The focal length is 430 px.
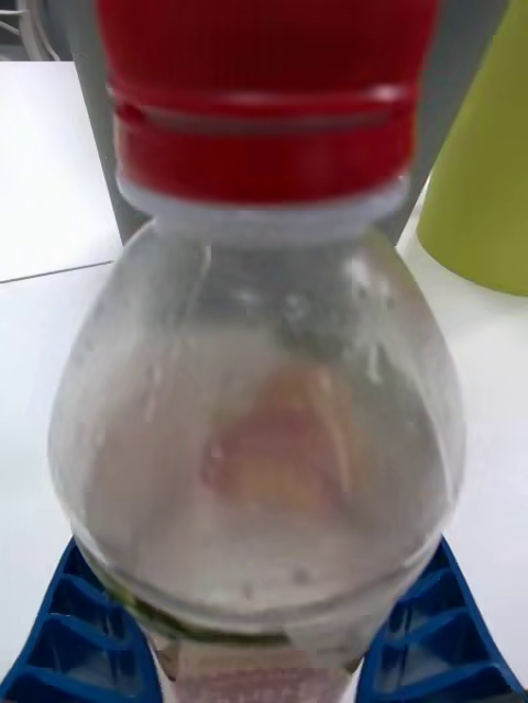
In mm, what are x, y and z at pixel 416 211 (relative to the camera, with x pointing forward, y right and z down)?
(442, 158, -146)

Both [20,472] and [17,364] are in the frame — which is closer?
[20,472]

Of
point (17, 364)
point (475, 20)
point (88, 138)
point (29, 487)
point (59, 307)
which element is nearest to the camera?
point (475, 20)

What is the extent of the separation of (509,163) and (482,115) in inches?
1.54

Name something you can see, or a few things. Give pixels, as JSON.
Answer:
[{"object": "ribbed red plastic cap", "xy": [265, 98]}]

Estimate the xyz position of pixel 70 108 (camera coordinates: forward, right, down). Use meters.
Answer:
(0.586, -0.262, -0.336)

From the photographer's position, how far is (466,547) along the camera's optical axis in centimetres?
20.9

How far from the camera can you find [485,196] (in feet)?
1.06

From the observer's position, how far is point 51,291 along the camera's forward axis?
31.7 cm

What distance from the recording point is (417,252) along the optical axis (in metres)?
0.40

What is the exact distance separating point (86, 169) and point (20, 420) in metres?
0.32

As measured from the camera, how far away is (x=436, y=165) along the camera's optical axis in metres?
0.37

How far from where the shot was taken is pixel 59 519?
20.5 cm

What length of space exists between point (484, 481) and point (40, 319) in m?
0.30

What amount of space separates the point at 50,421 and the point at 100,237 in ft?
0.61

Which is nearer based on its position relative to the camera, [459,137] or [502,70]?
[502,70]

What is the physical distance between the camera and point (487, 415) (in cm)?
26.9

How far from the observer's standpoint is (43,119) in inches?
21.64
